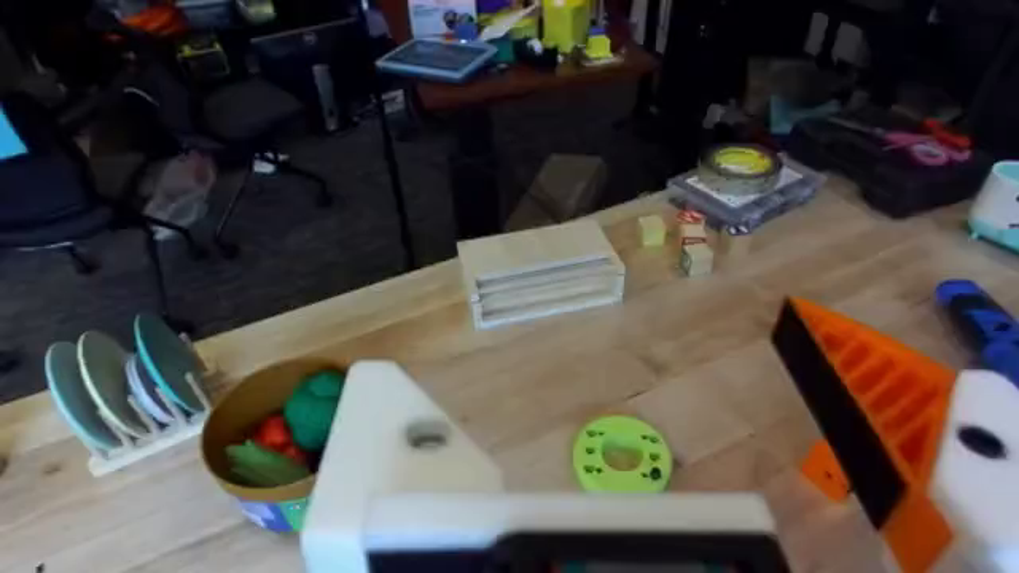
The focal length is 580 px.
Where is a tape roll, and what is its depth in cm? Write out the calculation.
Position in the image: (741, 167)
Edge pixels: (698, 169), (780, 169)
Size in the image = 780 − 698 = 82 px
Real size ≈ 11.1 cm
Depth = focal length × real size / size in the image = 580 × 11.1 / 82 = 78.5 cm
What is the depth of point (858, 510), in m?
0.494
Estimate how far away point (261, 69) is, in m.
3.029
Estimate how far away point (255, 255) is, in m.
2.409
